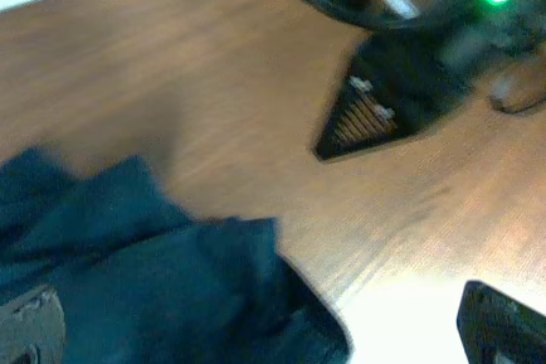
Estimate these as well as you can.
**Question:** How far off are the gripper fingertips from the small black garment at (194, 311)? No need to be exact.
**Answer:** 22 cm

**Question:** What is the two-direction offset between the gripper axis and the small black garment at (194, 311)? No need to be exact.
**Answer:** left: 5 cm / down: 15 cm

